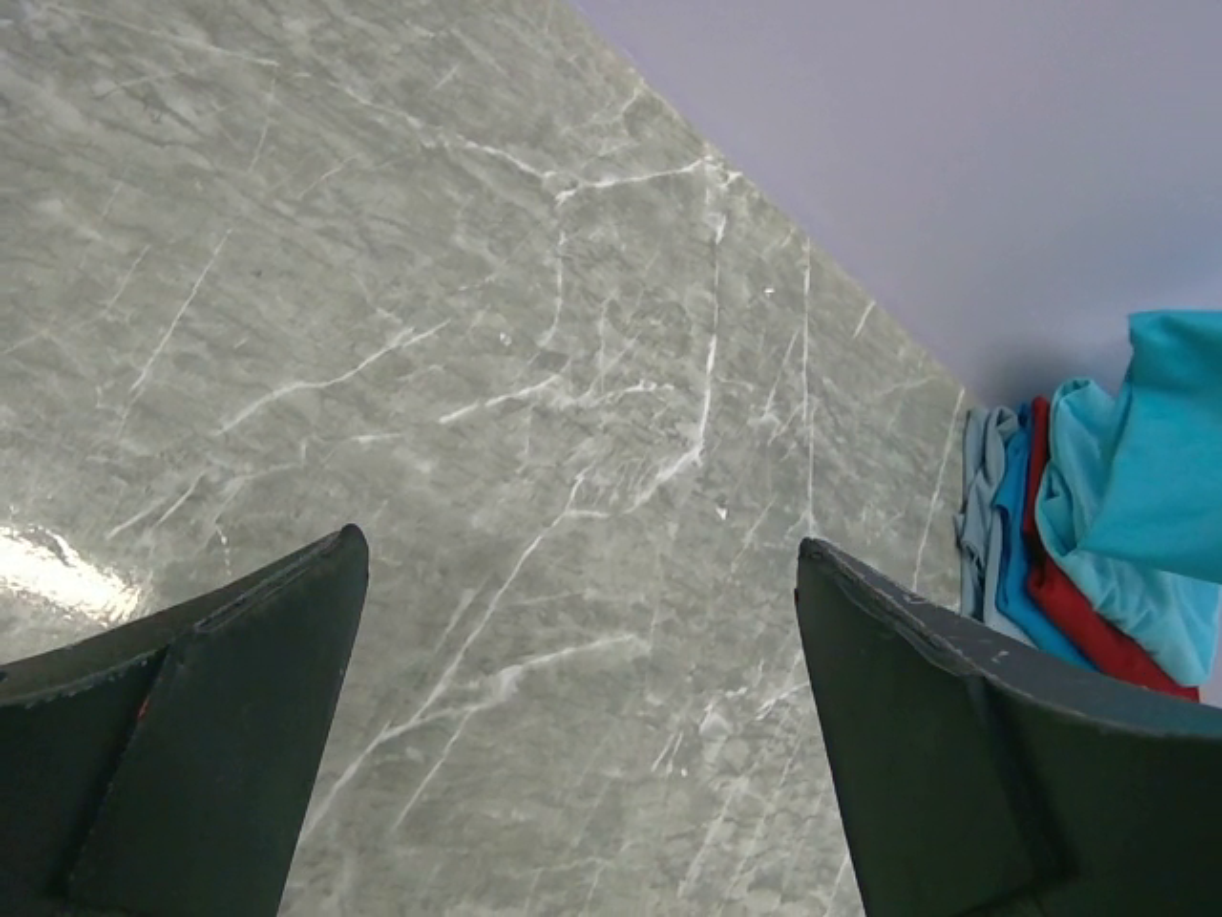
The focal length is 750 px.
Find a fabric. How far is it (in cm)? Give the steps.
Position in the image: (1159, 526)
Opposite edges: (1151, 314), (1151, 566)
Size in the image = 566 - 314 = 252 px
True size ≈ 18.5 cm
Depth = focal length × true size / size in the image = 750 × 18.5 / 252 = 55.1 cm
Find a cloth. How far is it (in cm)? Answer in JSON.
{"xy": [1110, 648], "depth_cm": 61.7}
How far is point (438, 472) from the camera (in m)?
0.37
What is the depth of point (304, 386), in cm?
33.6
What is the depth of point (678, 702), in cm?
41.8
